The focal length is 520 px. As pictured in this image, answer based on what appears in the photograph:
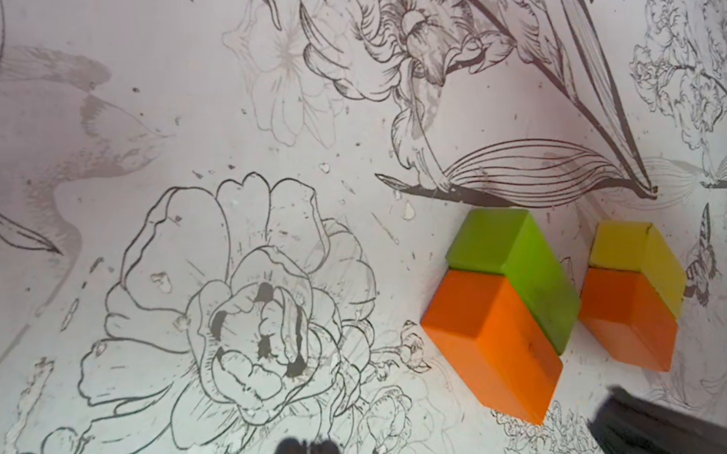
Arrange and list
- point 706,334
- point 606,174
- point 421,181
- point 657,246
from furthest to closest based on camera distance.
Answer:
point 706,334 → point 606,174 → point 657,246 → point 421,181

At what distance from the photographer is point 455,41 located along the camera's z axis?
0.241 meters

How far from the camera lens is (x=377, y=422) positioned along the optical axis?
0.702 ft

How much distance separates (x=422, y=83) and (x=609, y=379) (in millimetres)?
228

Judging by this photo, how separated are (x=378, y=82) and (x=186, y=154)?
88mm

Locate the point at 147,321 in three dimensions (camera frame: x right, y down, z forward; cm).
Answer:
(-6.5, 2.6, 15.0)

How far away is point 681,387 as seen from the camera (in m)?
0.424

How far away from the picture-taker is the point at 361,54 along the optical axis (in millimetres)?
203

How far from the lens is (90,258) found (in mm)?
138

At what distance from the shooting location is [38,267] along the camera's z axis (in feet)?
0.425

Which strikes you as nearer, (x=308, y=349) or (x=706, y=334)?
(x=308, y=349)

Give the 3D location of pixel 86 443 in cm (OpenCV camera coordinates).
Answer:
(-7.7, 5.5, 14.0)

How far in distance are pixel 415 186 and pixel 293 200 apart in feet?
0.210

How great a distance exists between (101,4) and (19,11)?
21 millimetres

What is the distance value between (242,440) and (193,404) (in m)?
0.023

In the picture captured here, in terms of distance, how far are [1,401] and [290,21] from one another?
0.139 meters

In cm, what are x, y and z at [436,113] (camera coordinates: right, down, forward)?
(3.1, -4.9, 23.3)

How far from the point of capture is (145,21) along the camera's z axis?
0.474 ft

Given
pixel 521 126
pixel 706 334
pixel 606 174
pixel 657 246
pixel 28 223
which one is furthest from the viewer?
pixel 706 334

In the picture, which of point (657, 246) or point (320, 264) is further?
point (657, 246)

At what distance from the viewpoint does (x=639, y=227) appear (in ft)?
1.037

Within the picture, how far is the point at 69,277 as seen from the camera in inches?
5.30

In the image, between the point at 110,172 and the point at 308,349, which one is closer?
the point at 110,172
